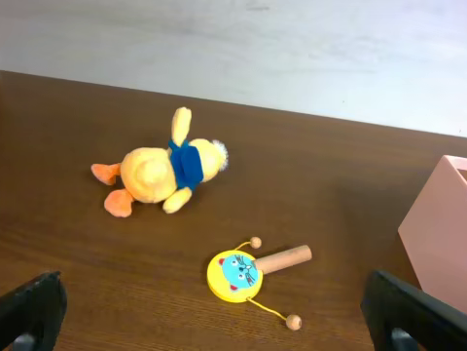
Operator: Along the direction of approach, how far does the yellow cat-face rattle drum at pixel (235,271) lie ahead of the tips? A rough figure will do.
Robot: 15 cm
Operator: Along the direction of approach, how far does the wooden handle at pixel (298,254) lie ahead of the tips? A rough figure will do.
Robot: 17 cm
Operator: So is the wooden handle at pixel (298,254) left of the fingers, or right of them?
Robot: right
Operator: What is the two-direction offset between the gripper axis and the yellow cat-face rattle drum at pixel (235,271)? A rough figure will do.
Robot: 2 cm right / 13 cm down
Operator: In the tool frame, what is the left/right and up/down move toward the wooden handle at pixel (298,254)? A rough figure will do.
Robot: 8 cm right / 13 cm down
